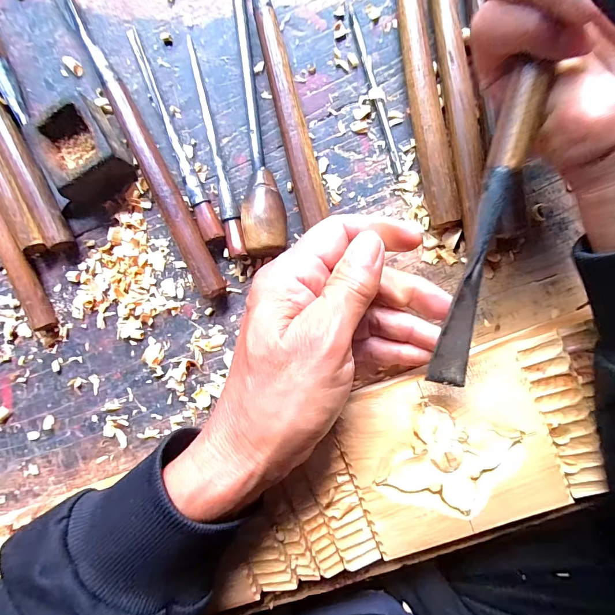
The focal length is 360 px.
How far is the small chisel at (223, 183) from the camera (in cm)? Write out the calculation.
Opposite edges: (189, 36), (234, 259)
True size ≈ 14.7 cm
Size in pixels = √((234 − 189)² + (259 − 36)²) = 227 px
Distance = focal length × true size / size in pixels = 360 × 14.7 / 227 = 23.3 cm
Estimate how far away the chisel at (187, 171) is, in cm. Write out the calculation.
Opposite edges: (130, 27), (216, 242)
True size ≈ 15.1 cm
Size in pixels = √((216 − 130)² + (242 − 27)²) = 232 px
Distance = focal length × true size / size in pixels = 360 × 15.1 / 232 = 23.4 cm
